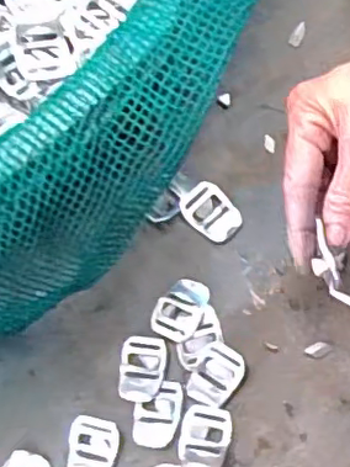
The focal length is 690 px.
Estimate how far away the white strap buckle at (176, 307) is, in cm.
43.3
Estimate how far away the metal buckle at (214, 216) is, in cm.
44.9
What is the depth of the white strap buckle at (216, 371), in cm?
42.1
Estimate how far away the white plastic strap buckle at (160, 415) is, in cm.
41.2
